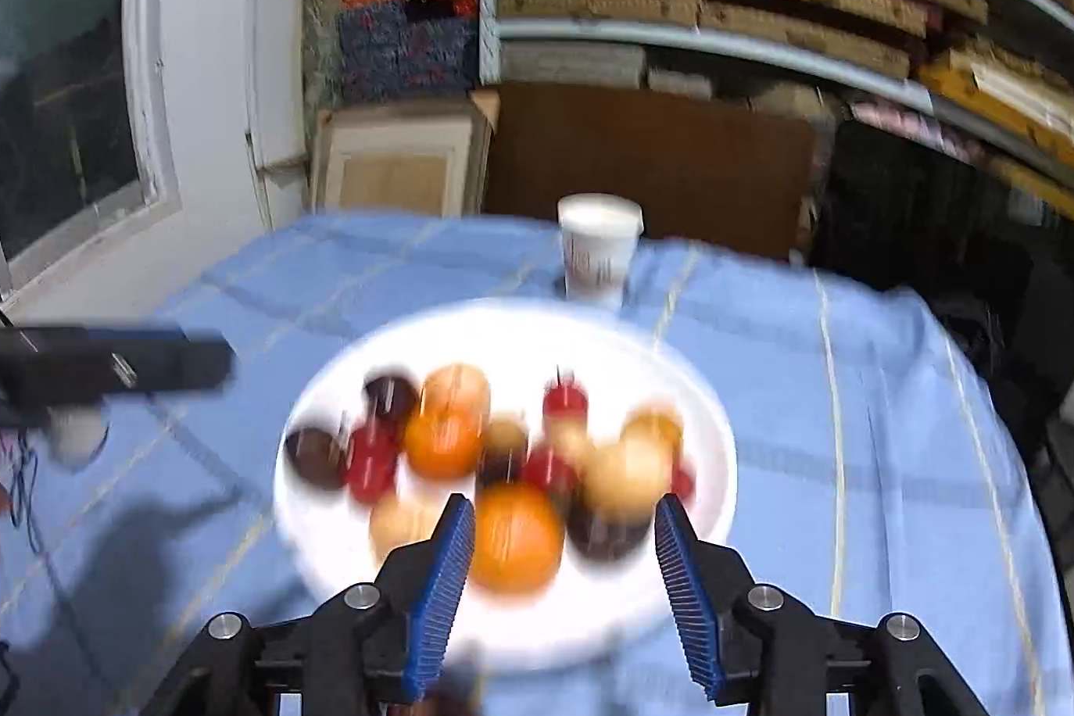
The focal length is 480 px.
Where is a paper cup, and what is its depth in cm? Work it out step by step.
Position in the image: (600, 227)
Edge pixels: (563, 251), (634, 251)
Span in pixels = 634 - 563 = 71 px
True span ≈ 6.1 cm
Distance = focal length × true span / span in pixels = 480 × 6.1 / 71 = 41.2 cm
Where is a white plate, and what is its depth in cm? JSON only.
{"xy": [592, 608], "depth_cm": 20.3}
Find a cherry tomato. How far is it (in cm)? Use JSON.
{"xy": [370, 474], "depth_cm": 23.4}
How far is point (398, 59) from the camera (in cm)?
121.0
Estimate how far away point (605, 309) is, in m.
0.432
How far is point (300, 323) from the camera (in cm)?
40.0
